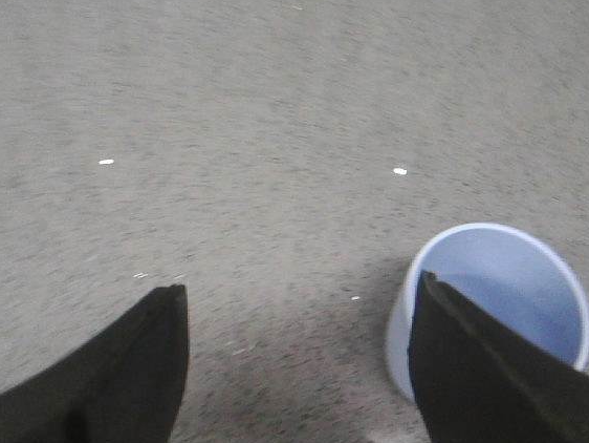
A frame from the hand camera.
the surface at (580, 328) depth value - 224 millimetres.
viewer distance to the surface at (0, 213) - 349 millimetres.
Euclidean the surface at (150, 389)–the surface at (502, 343) - 61 millimetres.
the surface at (47, 288) vs the surface at (150, 389) nearer - The surface at (150, 389).
